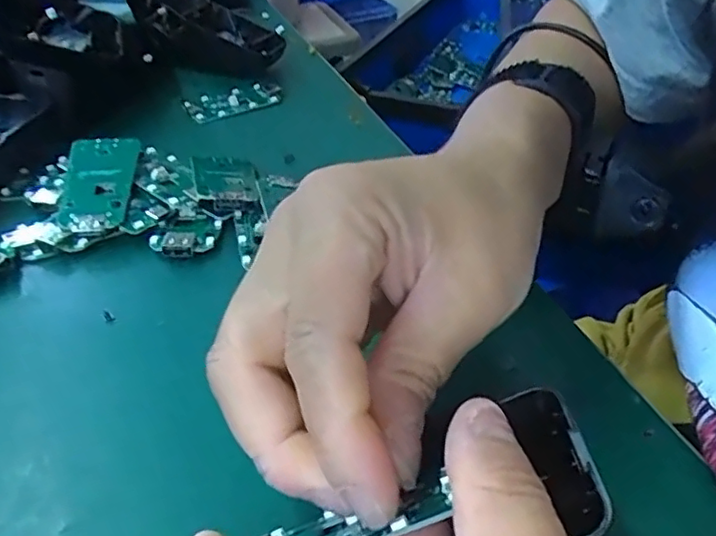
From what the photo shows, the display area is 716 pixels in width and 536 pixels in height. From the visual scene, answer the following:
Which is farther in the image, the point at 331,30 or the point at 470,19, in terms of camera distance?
the point at 331,30

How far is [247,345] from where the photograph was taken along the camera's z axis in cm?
15.0

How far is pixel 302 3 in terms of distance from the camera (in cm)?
139.2

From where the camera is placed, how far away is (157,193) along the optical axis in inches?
11.63

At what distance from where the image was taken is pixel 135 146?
31.6cm

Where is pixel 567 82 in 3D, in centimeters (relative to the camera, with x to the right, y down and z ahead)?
(9.0, -7.9, 26.6)

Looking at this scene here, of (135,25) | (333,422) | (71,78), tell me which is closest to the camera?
(333,422)

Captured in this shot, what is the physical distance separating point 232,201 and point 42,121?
5.53 inches

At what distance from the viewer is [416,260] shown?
160 mm

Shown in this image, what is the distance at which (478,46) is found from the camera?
934 mm

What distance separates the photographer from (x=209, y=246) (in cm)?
27.8

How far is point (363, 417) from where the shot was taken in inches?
5.24

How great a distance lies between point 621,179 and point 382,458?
17.3 centimetres

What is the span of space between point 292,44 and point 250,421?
36.8 centimetres

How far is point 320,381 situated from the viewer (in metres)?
0.134

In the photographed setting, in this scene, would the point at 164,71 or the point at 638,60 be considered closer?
the point at 638,60

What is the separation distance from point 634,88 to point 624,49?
0.019 metres

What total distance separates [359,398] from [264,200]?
17.7 centimetres

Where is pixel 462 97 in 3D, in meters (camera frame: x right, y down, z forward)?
(0.141, -0.231, 0.842)

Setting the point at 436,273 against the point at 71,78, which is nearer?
the point at 436,273

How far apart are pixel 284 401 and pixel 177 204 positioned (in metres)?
0.169

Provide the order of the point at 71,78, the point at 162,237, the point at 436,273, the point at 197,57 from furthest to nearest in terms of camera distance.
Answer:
the point at 197,57, the point at 71,78, the point at 162,237, the point at 436,273

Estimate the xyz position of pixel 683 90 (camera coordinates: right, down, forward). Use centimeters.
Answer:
(15.2, -8.3, 29.1)
